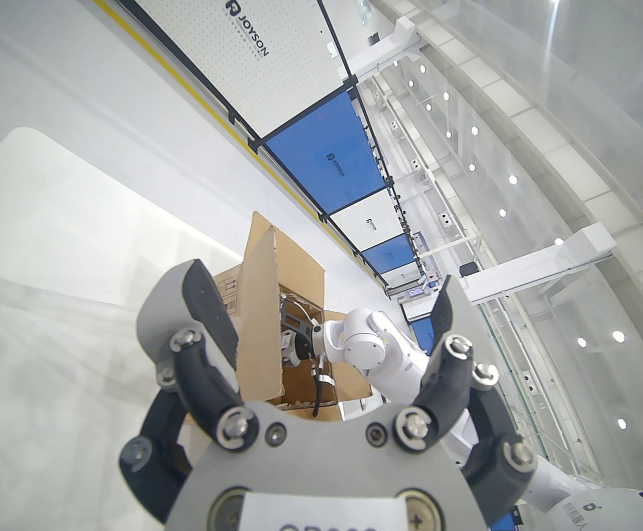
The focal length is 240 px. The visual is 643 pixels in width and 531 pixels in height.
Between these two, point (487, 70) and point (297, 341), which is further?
point (487, 70)

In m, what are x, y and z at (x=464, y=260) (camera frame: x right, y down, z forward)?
(3.969, -0.145, 6.835)

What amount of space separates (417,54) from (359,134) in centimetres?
611.6

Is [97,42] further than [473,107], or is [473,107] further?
[473,107]

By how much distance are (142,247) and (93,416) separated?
0.915ft

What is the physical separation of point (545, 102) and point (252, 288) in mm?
7304

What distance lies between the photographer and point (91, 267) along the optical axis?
0.350 metres

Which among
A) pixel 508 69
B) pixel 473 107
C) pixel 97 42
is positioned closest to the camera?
pixel 97 42

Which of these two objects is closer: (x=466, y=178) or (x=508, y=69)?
(x=508, y=69)

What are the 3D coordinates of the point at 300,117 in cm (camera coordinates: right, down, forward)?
(-25.3, -142.5, 227.3)

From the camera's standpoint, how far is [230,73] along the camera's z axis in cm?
185.1

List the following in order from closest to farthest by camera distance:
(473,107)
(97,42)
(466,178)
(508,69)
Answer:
(97,42), (508,69), (473,107), (466,178)

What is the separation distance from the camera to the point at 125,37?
1348 millimetres

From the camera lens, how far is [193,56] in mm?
1700

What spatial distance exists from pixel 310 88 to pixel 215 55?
78.0 cm

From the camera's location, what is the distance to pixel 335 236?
395.5 centimetres

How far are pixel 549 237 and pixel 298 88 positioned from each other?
6.263 m

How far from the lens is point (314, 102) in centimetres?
217.9

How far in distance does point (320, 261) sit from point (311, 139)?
4.472 feet

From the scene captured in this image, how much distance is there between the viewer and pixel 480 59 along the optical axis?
5.409 m

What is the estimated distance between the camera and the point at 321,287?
679mm

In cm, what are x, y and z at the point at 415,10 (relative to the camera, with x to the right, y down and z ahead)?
(238.2, -692.4, 597.0)

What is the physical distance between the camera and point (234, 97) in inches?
79.35
